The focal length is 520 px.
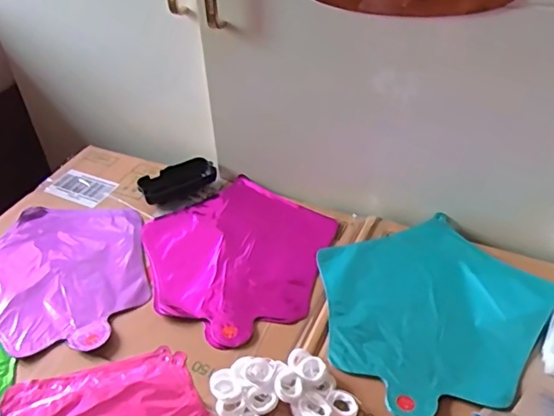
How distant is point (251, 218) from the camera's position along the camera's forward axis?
698mm

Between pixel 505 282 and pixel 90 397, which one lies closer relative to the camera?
pixel 90 397

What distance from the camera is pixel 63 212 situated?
718 millimetres

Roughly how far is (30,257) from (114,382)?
9.12 inches

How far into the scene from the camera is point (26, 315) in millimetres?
559

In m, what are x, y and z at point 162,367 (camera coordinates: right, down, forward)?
(-0.116, 0.161, 0.513)

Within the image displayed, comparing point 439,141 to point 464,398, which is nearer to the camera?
point 464,398

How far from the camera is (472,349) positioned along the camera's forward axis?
0.534m

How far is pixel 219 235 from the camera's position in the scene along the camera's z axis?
671 mm

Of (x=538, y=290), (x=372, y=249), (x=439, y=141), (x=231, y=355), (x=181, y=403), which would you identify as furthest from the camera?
(x=439, y=141)

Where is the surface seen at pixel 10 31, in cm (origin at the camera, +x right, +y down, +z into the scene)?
(-53.6, -35.5, 100.6)

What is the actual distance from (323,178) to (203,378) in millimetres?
383

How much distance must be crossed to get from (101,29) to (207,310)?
2.844 feet

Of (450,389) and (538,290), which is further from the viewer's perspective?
(538,290)

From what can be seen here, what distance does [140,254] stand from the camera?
0.641 m

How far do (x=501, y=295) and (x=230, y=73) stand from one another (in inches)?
16.05

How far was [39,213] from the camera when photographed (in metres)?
0.710

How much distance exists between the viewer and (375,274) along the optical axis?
0.614m

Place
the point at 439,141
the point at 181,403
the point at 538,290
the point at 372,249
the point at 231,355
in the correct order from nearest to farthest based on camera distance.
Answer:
the point at 181,403 < the point at 231,355 < the point at 538,290 < the point at 372,249 < the point at 439,141

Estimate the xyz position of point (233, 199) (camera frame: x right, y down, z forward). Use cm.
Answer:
(-6.3, -1.1, 73.5)

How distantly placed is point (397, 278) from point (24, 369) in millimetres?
418

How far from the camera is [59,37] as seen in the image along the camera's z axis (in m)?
1.101

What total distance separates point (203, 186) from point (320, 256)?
0.212 metres
